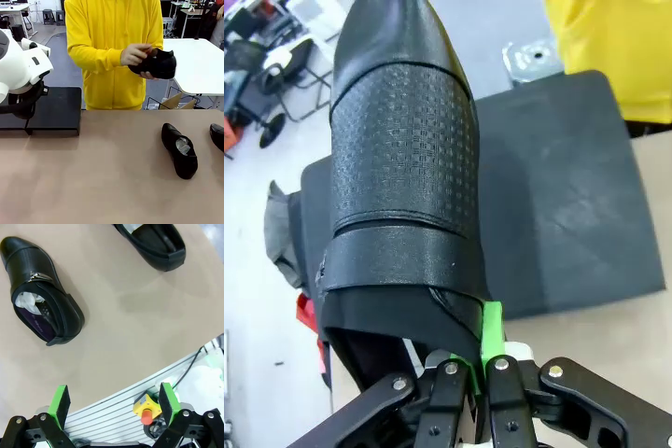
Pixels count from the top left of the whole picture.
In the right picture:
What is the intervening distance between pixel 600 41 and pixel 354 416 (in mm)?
518

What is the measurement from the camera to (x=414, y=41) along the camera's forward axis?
5.14 inches

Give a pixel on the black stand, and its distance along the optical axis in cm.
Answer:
(568, 206), 33.2 cm

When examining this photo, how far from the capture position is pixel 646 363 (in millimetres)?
312

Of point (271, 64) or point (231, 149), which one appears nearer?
point (271, 64)

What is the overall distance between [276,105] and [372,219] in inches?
118.90

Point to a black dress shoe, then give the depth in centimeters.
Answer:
[405,159], 12.0 centimeters

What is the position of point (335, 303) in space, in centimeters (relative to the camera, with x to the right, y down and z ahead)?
(-3.8, 2.6, 10.8)

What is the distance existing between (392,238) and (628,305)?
337mm

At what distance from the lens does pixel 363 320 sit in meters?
0.103

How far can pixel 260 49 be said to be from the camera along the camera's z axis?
2246 mm

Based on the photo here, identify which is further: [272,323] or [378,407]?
[272,323]

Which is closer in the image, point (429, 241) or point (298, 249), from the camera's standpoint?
point (429, 241)

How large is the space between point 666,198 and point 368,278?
399 millimetres

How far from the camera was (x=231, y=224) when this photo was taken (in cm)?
242.7

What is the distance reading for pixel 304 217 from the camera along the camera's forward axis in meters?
0.471

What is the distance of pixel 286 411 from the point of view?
1.582 meters

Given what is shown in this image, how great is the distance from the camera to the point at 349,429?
0.081 metres

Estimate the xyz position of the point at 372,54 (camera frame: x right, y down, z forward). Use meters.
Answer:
(-0.033, -0.073, 0.132)
